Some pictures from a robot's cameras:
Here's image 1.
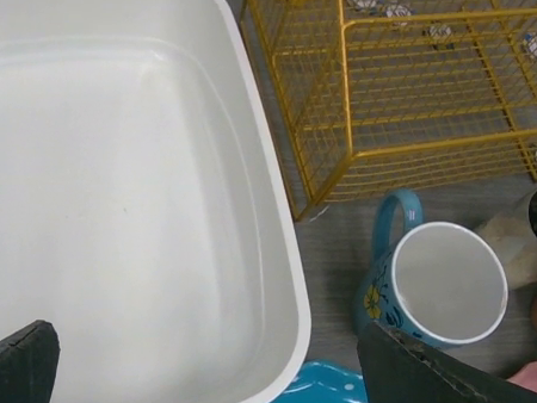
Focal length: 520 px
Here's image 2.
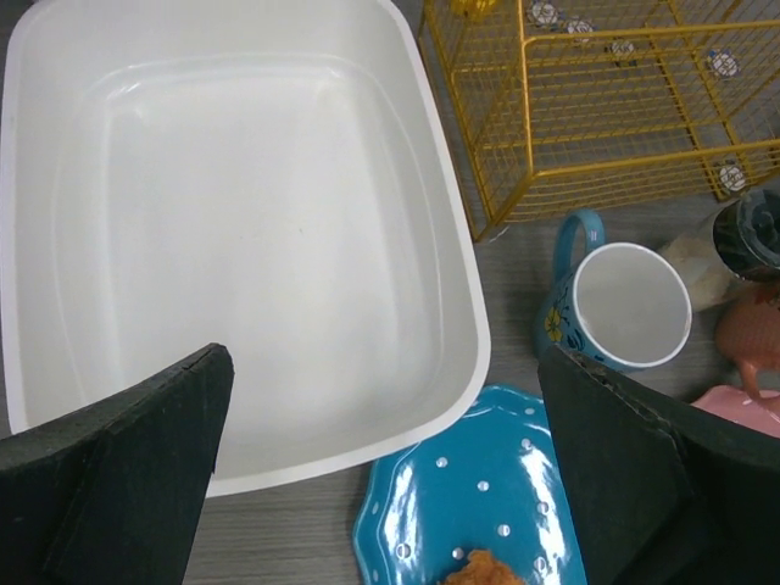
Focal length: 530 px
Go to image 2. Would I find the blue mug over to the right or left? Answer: Right.
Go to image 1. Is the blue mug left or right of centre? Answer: Right.
